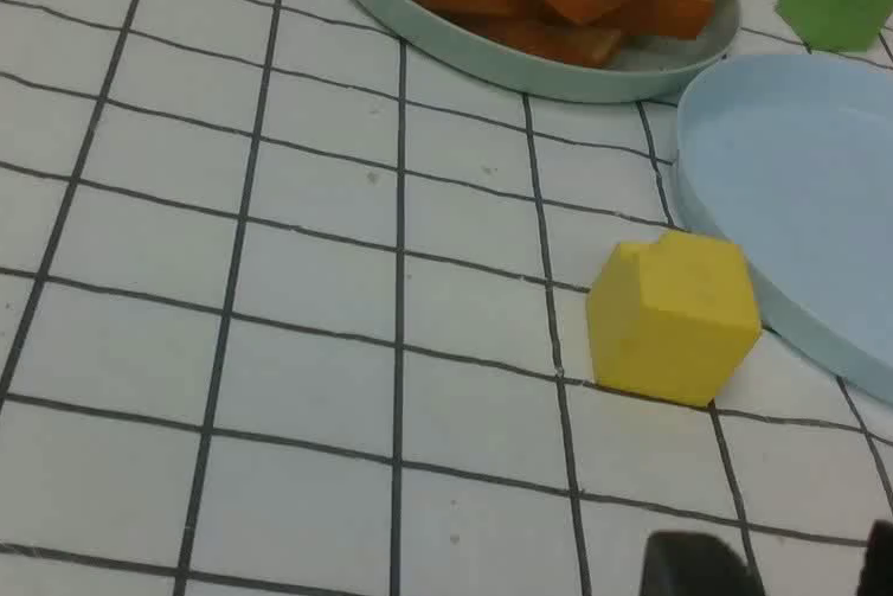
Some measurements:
Is the yellow block @ (672,307) too wide for the robot's fingers, which open to 0.1 m? -> no
The yellow block @ (672,307) is the goal; which way does the sandwich plate @ (655,64) move relative to the camera: farther or closer? -> closer
To reach the yellow block @ (672,307), which vertical direction in the picture must the sandwich plate @ (655,64) travel? -> down
